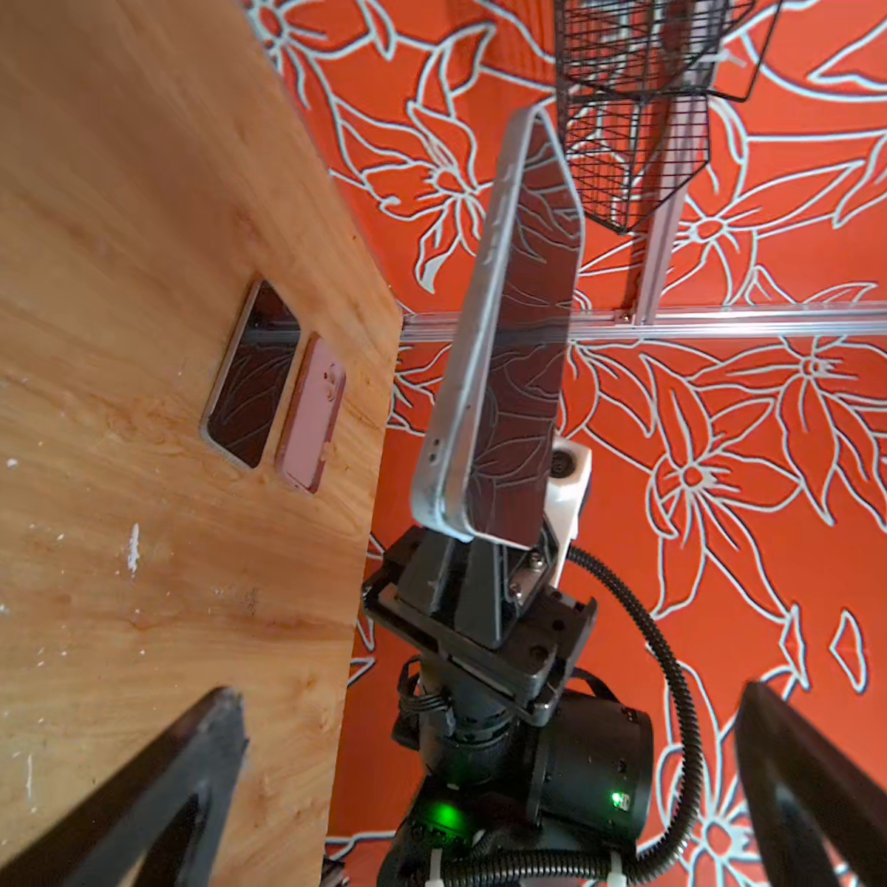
[request] Where does the phone @ [481, 469] sit laterally compared with the fingertips?
[reply] 0.2 centimetres right, roughly.
[request] How far should I advance the hand so its fingertips are level with the phone @ [481, 469]?
[reply] Roughly 7.6 centimetres ahead of the tips.
